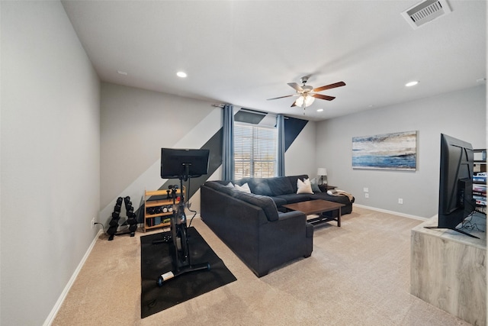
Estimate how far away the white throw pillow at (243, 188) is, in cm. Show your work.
Opposite edges: (234, 187), (249, 187)
Actual size ≈ 33.9 cm
Size in the image = 249 − 234 = 15 px
Focal length ≈ 170 px
Depth = focal length × actual size ÷ size in the image = 170 × 33.9 ÷ 15 = 384.2 cm
